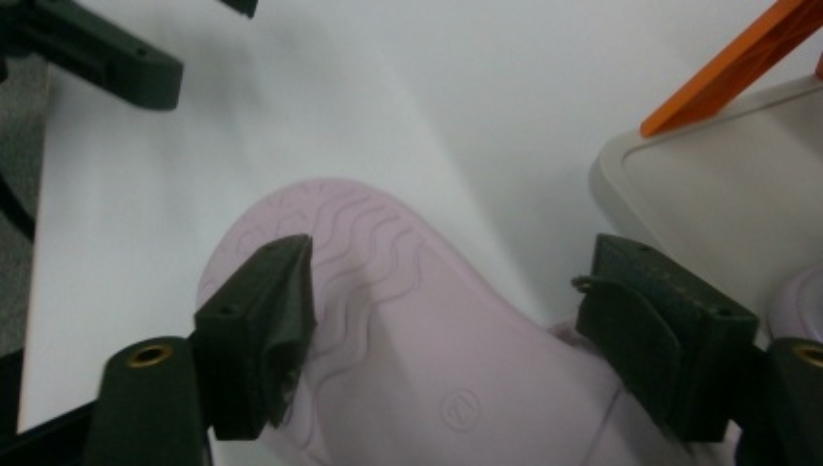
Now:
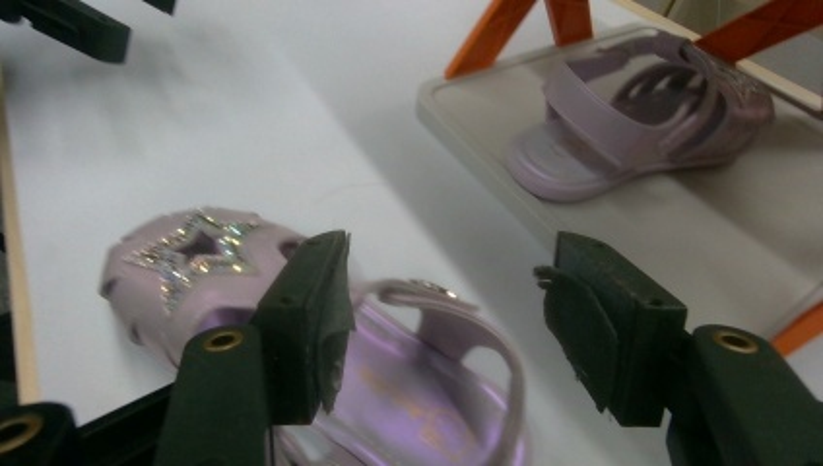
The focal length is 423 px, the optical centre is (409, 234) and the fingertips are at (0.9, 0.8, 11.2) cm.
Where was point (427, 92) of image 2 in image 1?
[616, 158]
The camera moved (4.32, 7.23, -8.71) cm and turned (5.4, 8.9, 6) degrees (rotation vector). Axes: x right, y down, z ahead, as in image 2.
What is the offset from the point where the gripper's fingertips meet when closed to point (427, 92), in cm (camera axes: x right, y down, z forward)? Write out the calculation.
Same point in image 1: (616, 158)
Lens distortion: small
Without the rotation = (616, 158) rotated by (-5.4, -8.9, -6) degrees = (531, 185)
Disparity in x = 531 - 427 = 104 px
Pixels from centre = 531 - 409 = 122 px
Depth = (focal length * move right - pixels from centre * move ahead) / disparity = (423 * 4.32 - 122 * (-8.71)) / 104 = (1827.36 - (-1062.62)) / 104 = 2889.98 / 104 = 27.8 cm
Right of the camera = (x - centre x) * depth / focal length = (427 - 409) * 27.8 / 423 = 1.2 cm
Down from the camera = (y - centre y) * depth / focal length = (92 - 234) * 27.8 / 423 = -9.3 cm
Offset = (right, down, depth) - fingertips = (1.2, -9.3, 27.8) - (0.9, 0.8, 11.2) = (0.3, -10.1, 16.6) cm
If I closed now, would that point be between the fingertips? no
